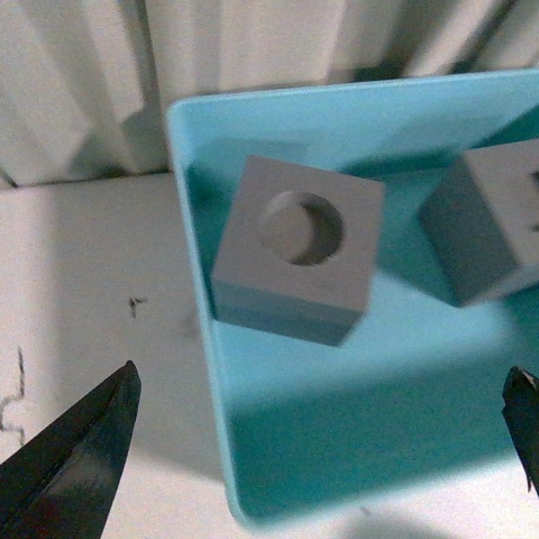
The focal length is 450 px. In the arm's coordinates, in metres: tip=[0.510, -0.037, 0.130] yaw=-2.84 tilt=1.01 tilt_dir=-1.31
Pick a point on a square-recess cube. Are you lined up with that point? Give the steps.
Square-recess cube: at (526, 219)
Going straight down, the gripper lands at: (255, 461)
Gap right in the image: about 0.162 m
Gap up in the image: about 0.138 m
Image right, in the arm's axes = (cos(yaw), sin(yaw)) = (cos(-2.84), sin(-2.84)) = (-0.955, -0.297)
Image up, in the arm's axes = (-sin(yaw), cos(yaw)) = (0.297, -0.955)
Move = gap right * image right + gap up * image up = 0.162 * (-0.955, -0.297) + 0.138 * (0.297, -0.955) = (-0.114, -0.180) m
Goal = tip + move = (0.510, -0.037) + (-0.114, -0.180) = (0.396, -0.217) m
Length of the move = sqrt((-0.114)^2 + (-0.180)^2) = 0.213 m
Lined up (within 0.02 m)? 0.213 >= 0.02, so no
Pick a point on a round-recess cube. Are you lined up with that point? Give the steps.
Round-recess cube: at (301, 247)
Going straight down, the gripper lands at: (255, 461)
Gap right in the image: about 0.018 m
Gap up in the image: about 0.109 m
Image right, in the arm's axes = (cos(yaw), sin(yaw)) = (cos(-2.84), sin(-2.84)) = (-0.955, -0.297)
Image up, in the arm's axes = (-sin(yaw), cos(yaw)) = (0.297, -0.955)
Move = gap right * image right + gap up * image up = 0.018 * (-0.955, -0.297) + 0.109 * (0.297, -0.955) = (0.015, -0.109) m
Goal = tip + move = (0.510, -0.037) + (0.015, -0.109) = (0.525, -0.146) m
Length of the move = sqrt(0.015^2 + (-0.109)^2) = 0.110 m
Lined up (within 0.02 m)? 0.110 >= 0.02, so no
